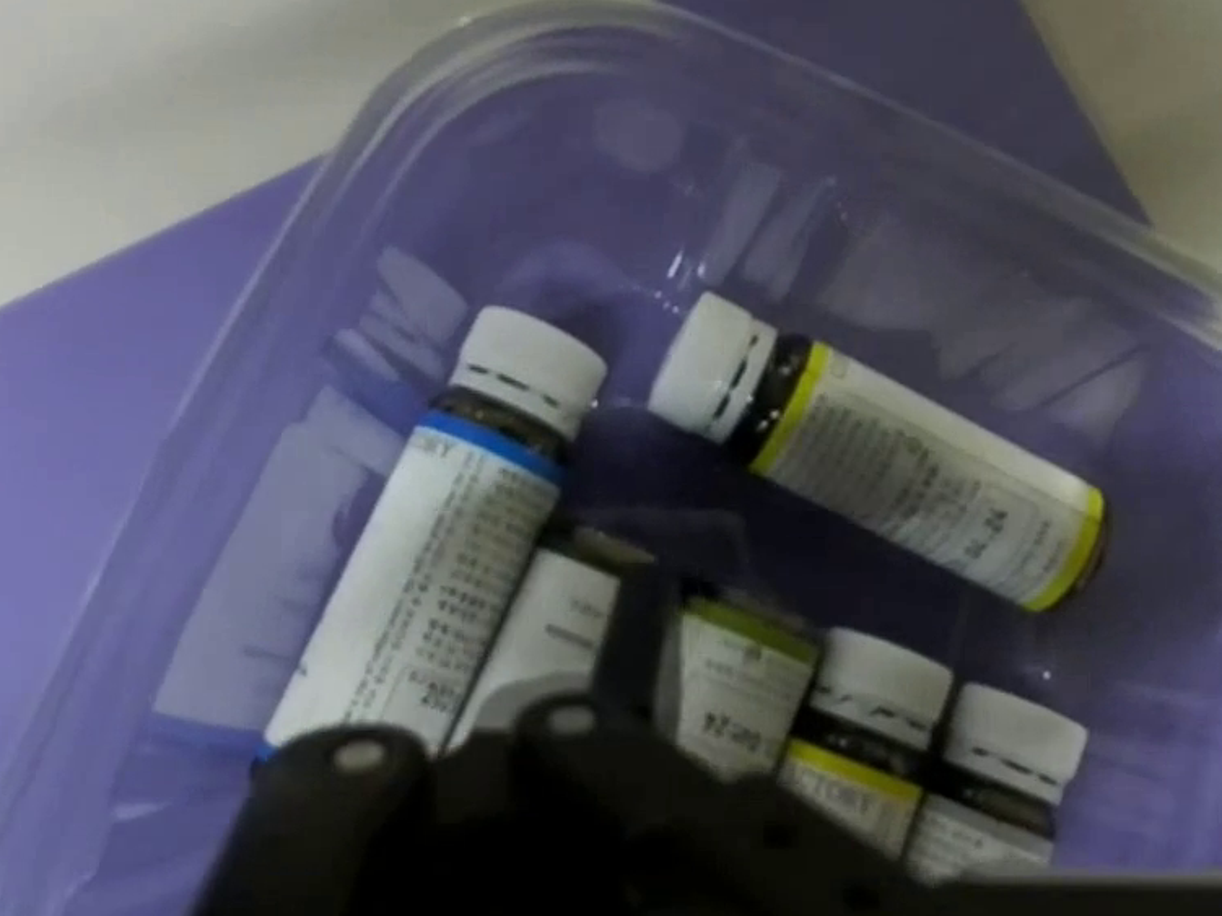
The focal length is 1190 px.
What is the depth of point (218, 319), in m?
0.191
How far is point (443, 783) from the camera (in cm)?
11.2
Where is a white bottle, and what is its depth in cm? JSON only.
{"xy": [440, 555], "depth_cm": 17.3}
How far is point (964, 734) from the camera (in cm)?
19.0
